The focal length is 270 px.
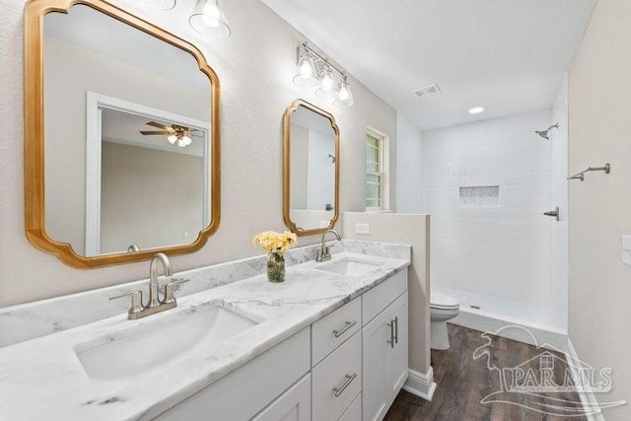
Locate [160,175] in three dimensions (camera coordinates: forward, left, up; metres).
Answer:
(1.11, 0.64, 0.15)

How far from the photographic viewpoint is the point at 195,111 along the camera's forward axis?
120 cm

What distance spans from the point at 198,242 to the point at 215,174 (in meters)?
0.32

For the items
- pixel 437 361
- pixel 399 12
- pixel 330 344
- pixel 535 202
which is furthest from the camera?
pixel 535 202

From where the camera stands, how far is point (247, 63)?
143cm

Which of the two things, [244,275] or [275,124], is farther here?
[275,124]

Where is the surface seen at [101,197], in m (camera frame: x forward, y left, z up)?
(0.93, 0.74, 0.04)

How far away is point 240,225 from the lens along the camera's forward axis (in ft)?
4.57

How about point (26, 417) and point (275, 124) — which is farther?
point (275, 124)

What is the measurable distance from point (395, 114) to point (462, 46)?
1225 millimetres

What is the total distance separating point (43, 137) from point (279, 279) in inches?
38.8

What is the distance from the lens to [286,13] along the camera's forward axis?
1.59 meters

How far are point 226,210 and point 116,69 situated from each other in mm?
676

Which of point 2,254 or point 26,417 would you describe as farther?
point 2,254

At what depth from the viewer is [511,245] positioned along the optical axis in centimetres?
315

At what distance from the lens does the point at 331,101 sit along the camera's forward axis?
206 centimetres

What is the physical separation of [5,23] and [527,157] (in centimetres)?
402

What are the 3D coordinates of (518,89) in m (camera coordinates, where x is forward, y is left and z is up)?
(2.50, -1.87, 1.12)

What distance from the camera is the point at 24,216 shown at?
2.61ft

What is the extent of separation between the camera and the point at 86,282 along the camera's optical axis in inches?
35.6

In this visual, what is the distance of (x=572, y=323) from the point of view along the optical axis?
6.66ft

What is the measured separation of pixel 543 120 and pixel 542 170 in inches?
21.4

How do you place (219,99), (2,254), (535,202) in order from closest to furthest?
(2,254), (219,99), (535,202)
